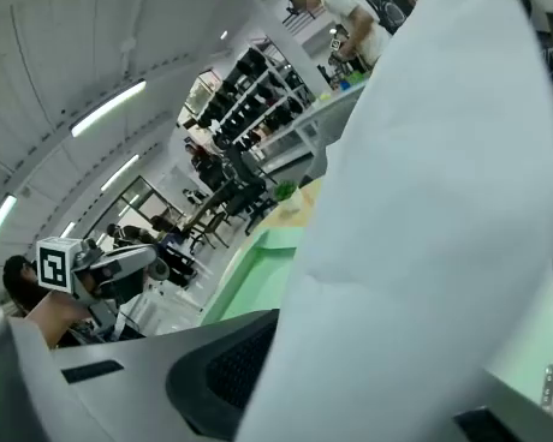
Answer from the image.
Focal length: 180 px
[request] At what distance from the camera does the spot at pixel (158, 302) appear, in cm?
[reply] 112.7 cm or so.
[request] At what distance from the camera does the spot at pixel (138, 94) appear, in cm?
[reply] 237.1 cm or so.
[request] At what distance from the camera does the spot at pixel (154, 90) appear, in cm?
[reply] 263.5 cm or so.
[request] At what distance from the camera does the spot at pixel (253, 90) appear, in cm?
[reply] 226.9 cm or so.
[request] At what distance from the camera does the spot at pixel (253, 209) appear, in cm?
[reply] 239.6 cm or so.
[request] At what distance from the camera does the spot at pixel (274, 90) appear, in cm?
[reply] 220.4 cm or so.
